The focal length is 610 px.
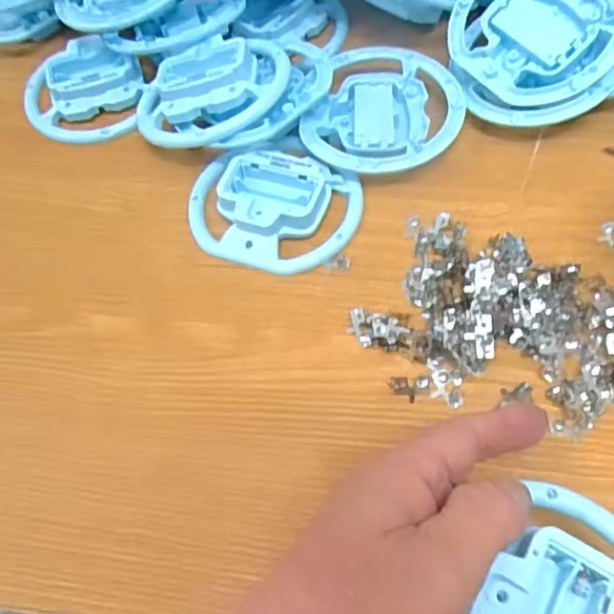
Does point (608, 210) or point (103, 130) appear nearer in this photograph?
point (608, 210)

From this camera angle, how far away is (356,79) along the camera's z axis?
408 millimetres

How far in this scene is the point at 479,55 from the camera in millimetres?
393

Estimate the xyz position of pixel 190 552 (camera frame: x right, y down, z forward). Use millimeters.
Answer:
(-54, 114, 286)

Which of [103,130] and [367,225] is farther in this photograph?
[103,130]

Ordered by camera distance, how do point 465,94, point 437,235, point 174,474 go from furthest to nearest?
point 465,94, point 437,235, point 174,474

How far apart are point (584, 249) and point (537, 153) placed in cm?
7.3

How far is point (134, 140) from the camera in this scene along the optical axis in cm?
41.6

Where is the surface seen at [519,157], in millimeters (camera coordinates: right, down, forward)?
(132, -93, 384)

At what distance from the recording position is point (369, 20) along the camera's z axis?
46.2 cm

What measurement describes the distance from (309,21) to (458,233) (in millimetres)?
208

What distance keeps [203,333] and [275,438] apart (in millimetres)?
71

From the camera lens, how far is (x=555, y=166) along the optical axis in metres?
0.379

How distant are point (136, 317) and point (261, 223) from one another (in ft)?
0.289

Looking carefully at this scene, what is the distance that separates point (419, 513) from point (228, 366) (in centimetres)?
14.7

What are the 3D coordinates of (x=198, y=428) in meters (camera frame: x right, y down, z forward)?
(-0.055, 0.061, 0.311)

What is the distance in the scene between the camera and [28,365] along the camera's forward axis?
336 mm

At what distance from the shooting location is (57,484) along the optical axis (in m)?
0.307

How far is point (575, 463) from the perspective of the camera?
0.289 m

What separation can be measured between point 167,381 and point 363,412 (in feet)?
0.341

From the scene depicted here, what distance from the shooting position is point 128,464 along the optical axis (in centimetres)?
30.8

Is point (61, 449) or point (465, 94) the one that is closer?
point (61, 449)

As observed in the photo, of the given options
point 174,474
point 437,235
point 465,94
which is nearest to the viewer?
point 174,474
